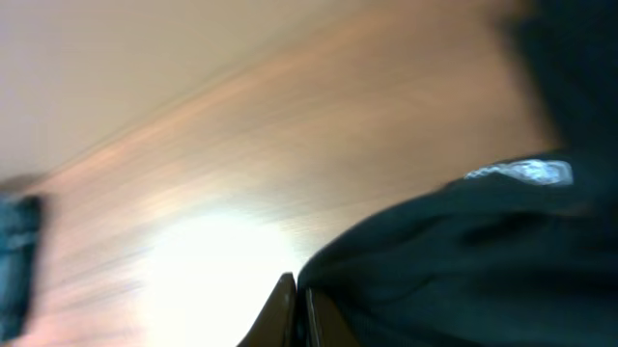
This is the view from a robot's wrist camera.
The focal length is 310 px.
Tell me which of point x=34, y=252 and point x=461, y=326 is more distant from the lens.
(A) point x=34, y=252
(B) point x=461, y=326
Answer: (A)
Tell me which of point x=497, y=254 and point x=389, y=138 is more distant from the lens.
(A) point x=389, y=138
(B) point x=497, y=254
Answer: (A)
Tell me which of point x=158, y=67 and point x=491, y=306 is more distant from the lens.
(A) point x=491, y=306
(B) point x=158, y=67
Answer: (B)
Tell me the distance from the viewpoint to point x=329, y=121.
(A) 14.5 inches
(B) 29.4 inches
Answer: (A)
